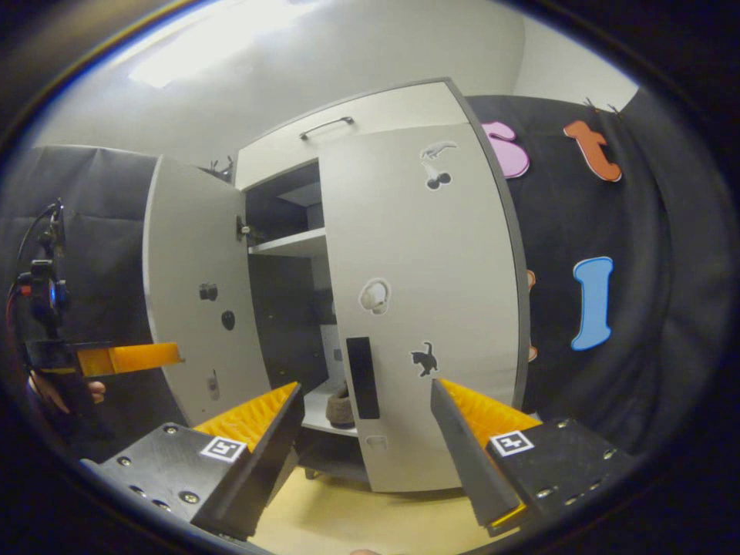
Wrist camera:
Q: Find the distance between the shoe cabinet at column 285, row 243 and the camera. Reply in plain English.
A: It's about 46.1 cm away.
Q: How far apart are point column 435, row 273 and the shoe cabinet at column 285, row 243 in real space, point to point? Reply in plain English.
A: About 29.7 cm.
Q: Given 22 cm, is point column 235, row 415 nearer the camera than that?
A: Yes
